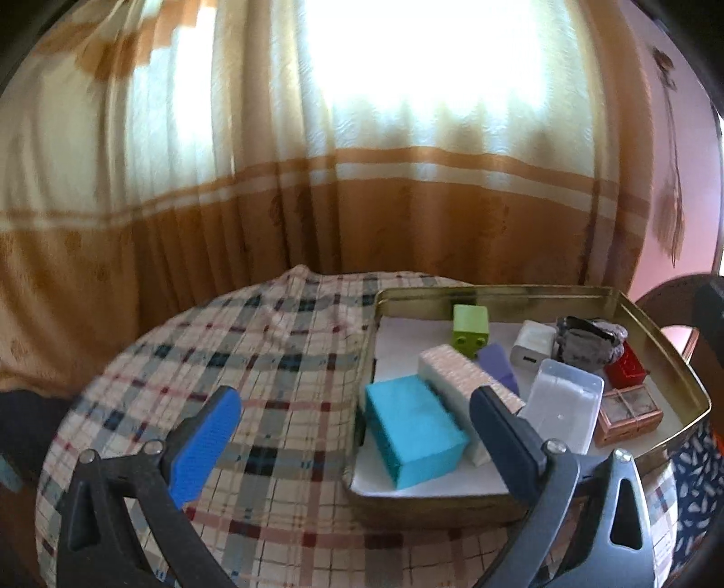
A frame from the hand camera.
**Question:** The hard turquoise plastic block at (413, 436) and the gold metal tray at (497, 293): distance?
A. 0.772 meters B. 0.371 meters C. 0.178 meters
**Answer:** C. 0.178 meters

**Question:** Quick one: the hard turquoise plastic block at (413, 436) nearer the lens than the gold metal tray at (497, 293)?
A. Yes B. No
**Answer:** A. Yes

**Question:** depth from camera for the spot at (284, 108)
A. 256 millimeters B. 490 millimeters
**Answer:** B. 490 millimeters

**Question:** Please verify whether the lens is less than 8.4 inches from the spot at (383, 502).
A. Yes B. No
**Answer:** A. Yes

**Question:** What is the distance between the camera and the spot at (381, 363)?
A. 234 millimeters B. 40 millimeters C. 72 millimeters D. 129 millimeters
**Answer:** A. 234 millimeters

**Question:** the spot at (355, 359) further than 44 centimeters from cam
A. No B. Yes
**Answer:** A. No

